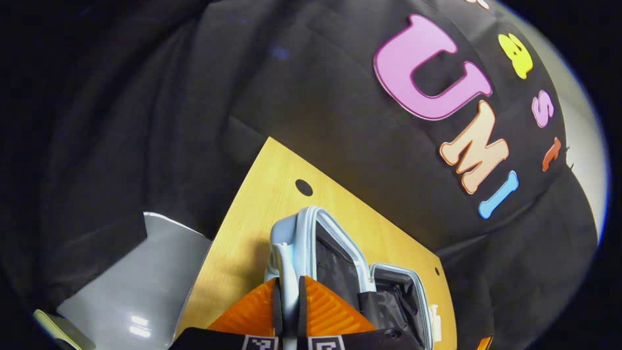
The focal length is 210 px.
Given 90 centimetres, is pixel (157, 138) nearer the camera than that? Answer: yep
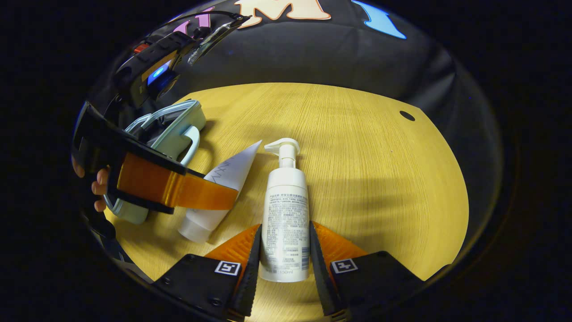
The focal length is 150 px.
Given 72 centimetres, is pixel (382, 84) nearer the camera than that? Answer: yep
